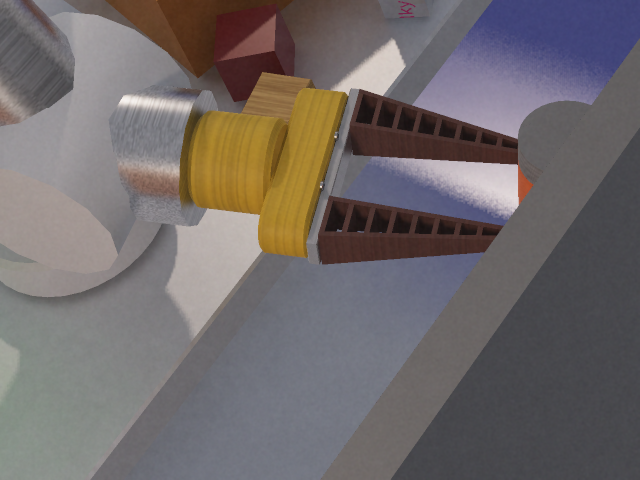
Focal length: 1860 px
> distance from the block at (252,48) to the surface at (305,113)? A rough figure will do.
About 18 centimetres.
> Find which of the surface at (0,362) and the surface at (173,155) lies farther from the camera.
It would be the surface at (0,362).
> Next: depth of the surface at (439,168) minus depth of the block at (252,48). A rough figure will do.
Around 83 centimetres deeper.
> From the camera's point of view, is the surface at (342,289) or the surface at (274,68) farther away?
The farther one is the surface at (342,289).
